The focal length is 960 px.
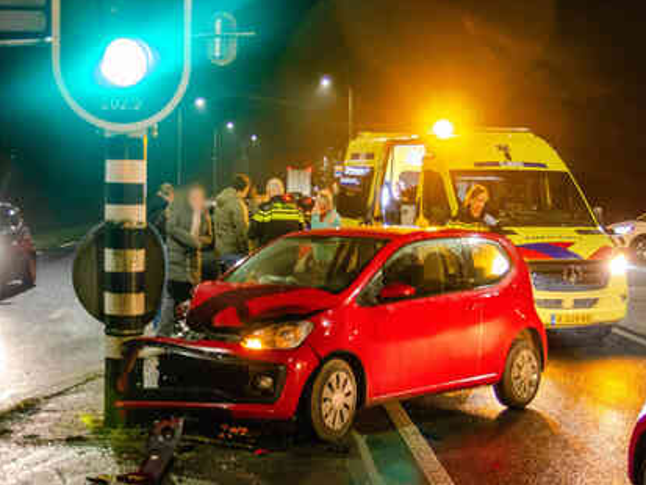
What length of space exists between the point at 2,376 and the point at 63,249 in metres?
20.2

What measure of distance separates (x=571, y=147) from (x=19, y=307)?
3978 centimetres

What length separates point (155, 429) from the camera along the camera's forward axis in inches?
251

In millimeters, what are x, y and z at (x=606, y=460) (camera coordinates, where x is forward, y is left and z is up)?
(6920, -1989, -1540)

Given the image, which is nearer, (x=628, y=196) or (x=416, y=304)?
(x=416, y=304)

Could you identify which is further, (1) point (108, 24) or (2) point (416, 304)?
(2) point (416, 304)

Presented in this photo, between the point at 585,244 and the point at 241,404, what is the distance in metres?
6.54

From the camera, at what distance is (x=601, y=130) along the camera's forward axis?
49205 mm

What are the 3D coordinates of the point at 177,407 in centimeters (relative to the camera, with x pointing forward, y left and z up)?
(671, 102, -116)

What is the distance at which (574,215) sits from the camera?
517 inches

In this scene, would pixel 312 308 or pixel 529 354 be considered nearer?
pixel 312 308

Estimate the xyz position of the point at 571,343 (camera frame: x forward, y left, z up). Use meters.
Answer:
(12.77, -3.22, -1.32)

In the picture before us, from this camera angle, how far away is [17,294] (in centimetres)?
1611

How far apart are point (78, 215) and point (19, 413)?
5049 centimetres

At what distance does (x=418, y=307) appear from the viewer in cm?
778

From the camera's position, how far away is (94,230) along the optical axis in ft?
22.2

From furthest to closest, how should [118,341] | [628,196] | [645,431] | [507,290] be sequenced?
1. [628,196]
2. [507,290]
3. [118,341]
4. [645,431]

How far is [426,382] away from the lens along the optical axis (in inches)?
307

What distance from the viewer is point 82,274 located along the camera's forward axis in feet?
22.4

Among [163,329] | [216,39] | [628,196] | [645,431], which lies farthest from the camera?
[628,196]

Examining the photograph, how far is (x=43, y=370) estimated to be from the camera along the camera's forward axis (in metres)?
9.58

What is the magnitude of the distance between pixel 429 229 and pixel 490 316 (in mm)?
915

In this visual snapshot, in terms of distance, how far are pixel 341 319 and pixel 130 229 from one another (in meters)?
1.68
